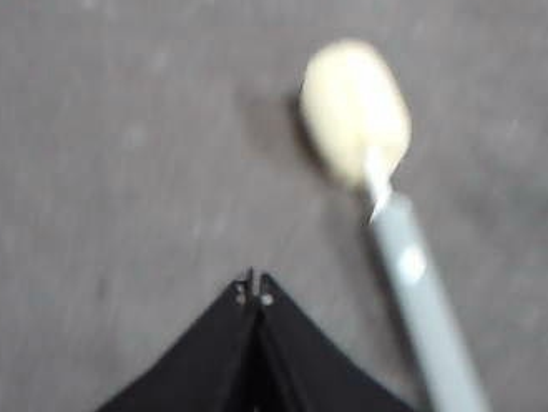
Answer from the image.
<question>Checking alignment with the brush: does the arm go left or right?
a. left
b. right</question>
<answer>b</answer>
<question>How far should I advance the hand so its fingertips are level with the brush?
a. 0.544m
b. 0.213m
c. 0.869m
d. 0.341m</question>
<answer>b</answer>
